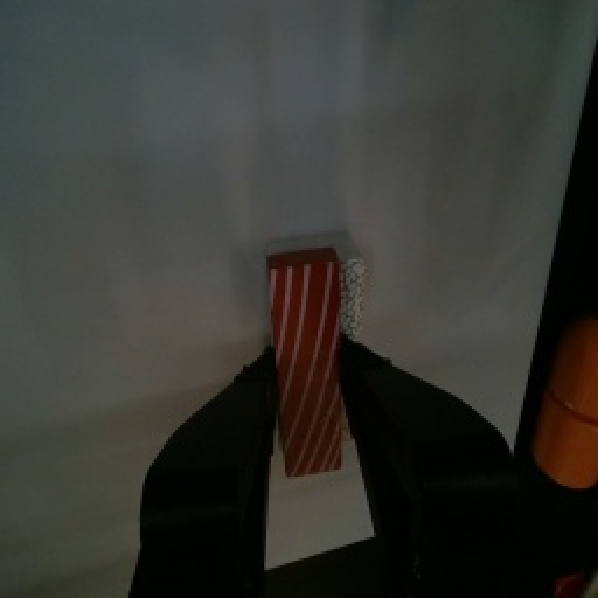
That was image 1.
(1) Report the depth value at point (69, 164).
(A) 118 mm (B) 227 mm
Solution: (A)
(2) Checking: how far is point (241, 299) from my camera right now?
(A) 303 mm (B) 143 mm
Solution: (B)
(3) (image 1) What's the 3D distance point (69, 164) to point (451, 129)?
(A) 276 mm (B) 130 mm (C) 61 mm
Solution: (B)
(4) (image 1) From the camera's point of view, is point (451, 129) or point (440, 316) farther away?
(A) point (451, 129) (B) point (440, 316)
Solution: (B)
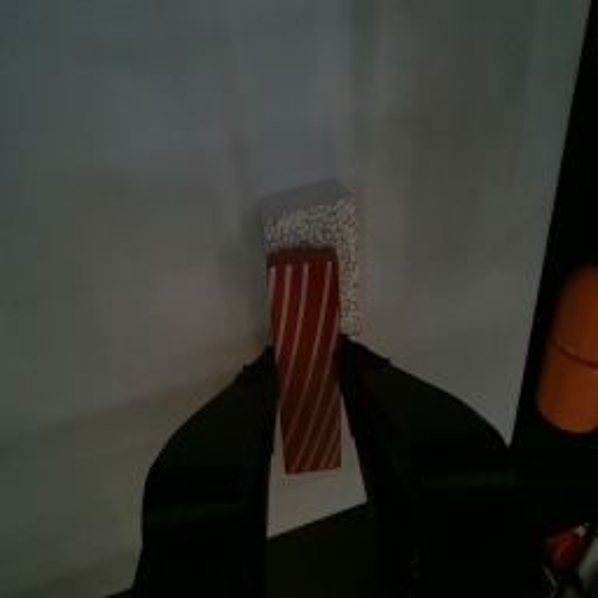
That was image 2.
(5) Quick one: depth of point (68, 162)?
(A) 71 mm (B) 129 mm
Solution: (B)
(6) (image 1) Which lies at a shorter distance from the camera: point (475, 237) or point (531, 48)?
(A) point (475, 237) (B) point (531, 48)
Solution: (B)
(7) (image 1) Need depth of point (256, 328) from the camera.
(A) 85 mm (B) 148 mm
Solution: (B)
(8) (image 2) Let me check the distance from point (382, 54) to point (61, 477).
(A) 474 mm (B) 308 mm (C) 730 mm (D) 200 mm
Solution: (D)
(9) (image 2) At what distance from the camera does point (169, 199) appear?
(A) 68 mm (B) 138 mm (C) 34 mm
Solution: (B)
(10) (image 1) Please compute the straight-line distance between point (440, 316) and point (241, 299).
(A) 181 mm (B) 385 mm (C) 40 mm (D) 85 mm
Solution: (D)
